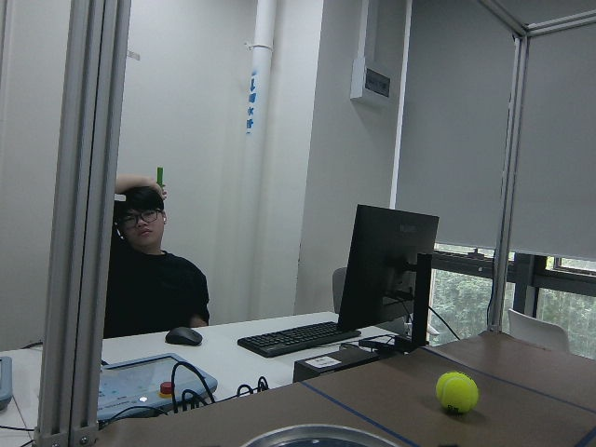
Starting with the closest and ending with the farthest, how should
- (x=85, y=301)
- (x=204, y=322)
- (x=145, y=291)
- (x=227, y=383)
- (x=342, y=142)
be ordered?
(x=85, y=301) → (x=227, y=383) → (x=145, y=291) → (x=204, y=322) → (x=342, y=142)

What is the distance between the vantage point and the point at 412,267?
130.5 centimetres

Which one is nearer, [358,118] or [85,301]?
[85,301]

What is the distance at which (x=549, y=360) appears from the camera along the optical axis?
108.4 centimetres

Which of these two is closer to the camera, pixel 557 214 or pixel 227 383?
pixel 227 383

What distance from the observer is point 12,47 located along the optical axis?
2007 mm

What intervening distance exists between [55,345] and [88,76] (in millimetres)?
317

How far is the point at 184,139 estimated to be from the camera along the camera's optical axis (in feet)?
8.439

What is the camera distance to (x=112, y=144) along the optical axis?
20.68 inches

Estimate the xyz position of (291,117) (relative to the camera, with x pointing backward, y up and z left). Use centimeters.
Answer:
(-258.8, 64.4, 3.7)

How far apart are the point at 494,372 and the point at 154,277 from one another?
1.201 meters

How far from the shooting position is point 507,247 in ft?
4.172

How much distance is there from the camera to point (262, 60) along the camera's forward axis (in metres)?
2.692

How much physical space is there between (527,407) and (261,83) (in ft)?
7.748

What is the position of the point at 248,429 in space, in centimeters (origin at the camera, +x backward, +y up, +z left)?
(-61.9, -29.3, 7.2)

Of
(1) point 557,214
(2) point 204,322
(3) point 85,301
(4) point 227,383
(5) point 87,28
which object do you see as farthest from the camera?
(1) point 557,214

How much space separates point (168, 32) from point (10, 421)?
2244mm

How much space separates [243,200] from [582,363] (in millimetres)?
2011

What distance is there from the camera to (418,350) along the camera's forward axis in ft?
3.518

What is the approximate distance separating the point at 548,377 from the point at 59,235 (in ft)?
3.303

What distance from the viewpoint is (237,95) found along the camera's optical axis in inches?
109.43

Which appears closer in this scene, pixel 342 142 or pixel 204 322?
pixel 204 322

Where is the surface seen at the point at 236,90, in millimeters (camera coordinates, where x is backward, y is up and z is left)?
(-2767, 861, 397)
